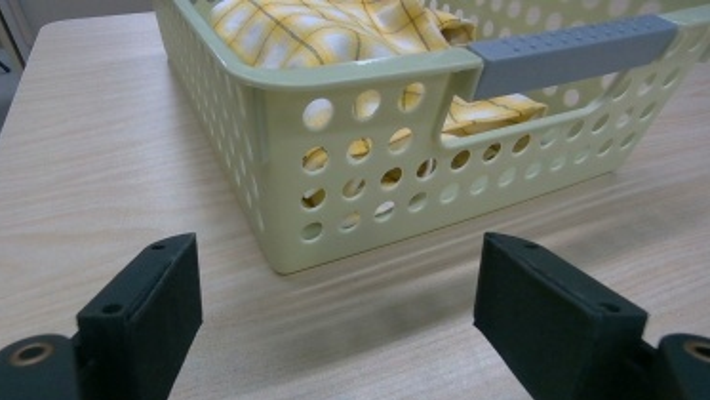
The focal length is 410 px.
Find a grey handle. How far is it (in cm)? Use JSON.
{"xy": [545, 60], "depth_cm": 11.9}
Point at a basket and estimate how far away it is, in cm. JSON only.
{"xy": [610, 52], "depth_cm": 12.8}
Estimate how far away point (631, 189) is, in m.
0.206
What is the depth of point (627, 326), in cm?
6.5
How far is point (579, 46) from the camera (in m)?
0.120
